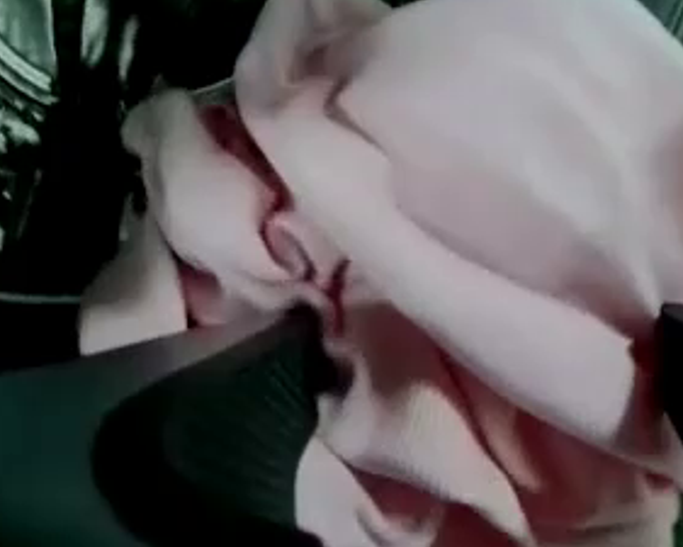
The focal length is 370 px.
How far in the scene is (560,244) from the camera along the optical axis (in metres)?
0.08

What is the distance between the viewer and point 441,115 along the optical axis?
8.6cm

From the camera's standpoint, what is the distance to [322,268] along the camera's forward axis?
11.2 cm

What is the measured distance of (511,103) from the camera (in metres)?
0.08

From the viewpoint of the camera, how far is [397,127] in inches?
3.60

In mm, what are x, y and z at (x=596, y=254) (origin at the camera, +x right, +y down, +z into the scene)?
(64, -1, 81)

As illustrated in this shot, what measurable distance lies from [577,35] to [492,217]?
0.06 meters

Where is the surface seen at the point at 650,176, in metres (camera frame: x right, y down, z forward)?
(0.083, -0.021, 0.074)

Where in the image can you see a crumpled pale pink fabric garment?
[509, 156]

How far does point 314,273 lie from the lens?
114mm

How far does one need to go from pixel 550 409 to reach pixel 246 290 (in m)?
0.09

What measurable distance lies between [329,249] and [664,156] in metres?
0.10

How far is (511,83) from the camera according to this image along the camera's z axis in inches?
3.03

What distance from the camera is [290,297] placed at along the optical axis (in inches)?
4.61

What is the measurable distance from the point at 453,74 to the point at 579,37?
37mm
